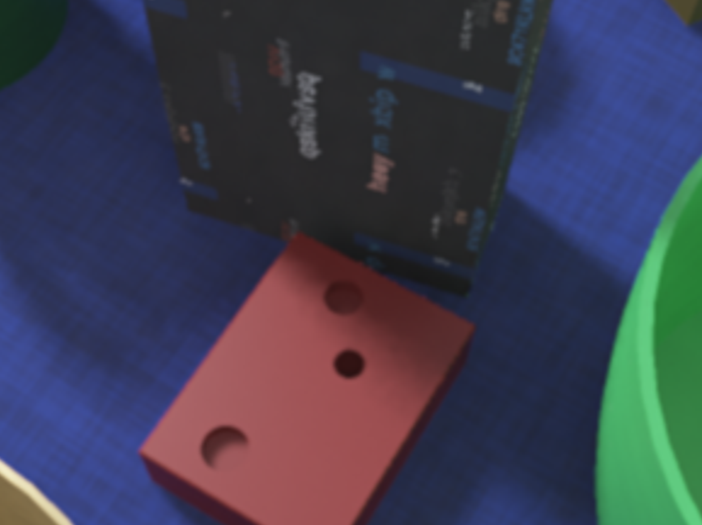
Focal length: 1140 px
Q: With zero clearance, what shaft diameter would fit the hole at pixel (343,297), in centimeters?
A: 1.0
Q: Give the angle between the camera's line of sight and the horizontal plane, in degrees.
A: 61
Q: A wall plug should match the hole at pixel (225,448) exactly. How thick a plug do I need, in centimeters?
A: 1.1
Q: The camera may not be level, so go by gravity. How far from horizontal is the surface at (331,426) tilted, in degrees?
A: 0
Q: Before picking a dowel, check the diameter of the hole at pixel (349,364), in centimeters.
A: 0.8
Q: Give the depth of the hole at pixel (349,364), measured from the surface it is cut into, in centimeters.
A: 1.4
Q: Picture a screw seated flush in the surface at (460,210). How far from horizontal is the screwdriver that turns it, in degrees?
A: 0
